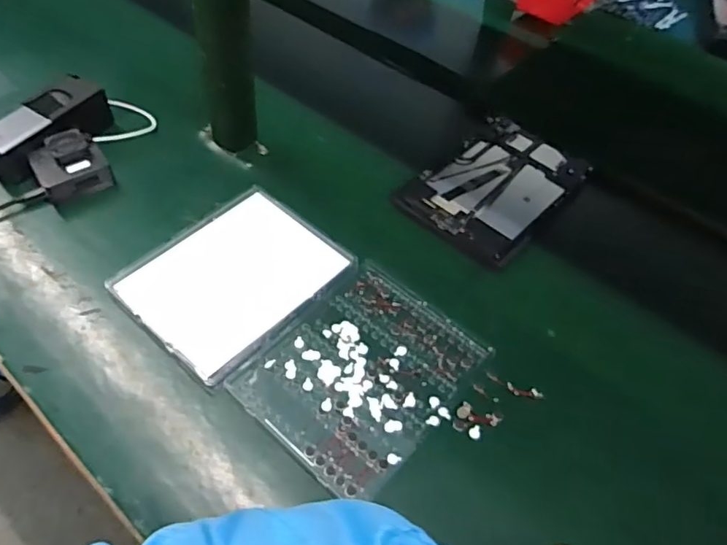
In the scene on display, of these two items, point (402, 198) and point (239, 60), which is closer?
point (239, 60)

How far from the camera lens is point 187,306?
0.78 m

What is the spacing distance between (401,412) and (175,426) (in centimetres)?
20.8

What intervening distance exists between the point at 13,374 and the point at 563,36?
1071 mm

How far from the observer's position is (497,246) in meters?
0.64

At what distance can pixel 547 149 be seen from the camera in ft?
2.52

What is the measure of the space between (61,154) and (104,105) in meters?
0.10

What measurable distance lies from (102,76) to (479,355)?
70.4cm

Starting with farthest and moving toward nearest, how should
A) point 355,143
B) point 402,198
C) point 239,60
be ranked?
point 355,143
point 402,198
point 239,60

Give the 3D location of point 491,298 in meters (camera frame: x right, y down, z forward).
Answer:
(0.135, 0.027, 0.588)

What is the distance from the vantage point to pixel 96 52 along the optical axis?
84.3 cm

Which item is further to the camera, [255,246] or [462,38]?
[462,38]

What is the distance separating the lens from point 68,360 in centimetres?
50.9

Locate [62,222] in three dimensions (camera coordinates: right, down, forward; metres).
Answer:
(-0.356, -0.059, 0.623)

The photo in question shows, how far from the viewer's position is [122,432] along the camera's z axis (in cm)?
47.7

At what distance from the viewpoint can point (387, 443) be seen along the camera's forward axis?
48.3 cm

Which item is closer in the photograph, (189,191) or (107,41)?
(189,191)

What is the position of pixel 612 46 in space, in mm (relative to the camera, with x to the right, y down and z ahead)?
(477, -436, 1085)

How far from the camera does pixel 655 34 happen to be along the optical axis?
1.04m

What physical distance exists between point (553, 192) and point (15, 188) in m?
0.66

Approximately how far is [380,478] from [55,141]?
526 mm

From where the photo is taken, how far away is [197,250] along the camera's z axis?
77.9cm

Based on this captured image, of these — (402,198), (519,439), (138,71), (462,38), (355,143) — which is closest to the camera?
(519,439)
